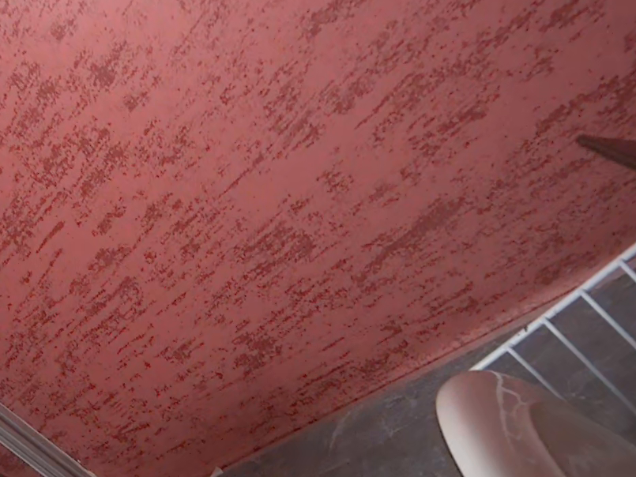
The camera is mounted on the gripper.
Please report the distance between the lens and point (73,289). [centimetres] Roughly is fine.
About 61 centimetres.
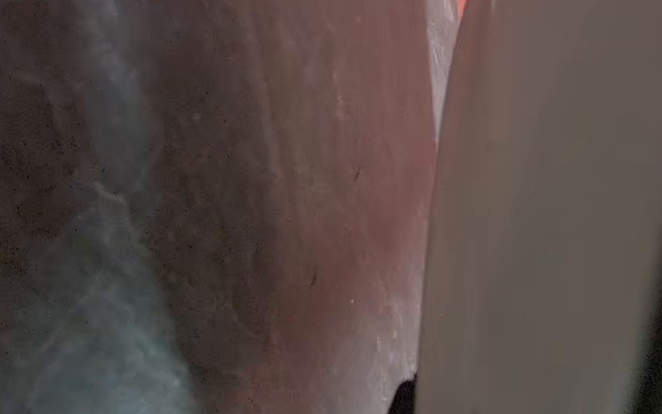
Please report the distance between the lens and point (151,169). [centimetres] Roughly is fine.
About 14 centimetres.
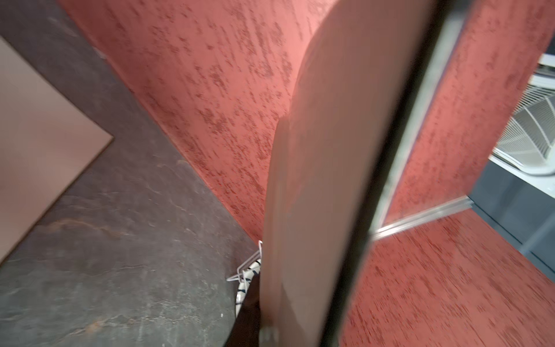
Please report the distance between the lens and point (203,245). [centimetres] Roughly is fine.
About 46 centimetres.
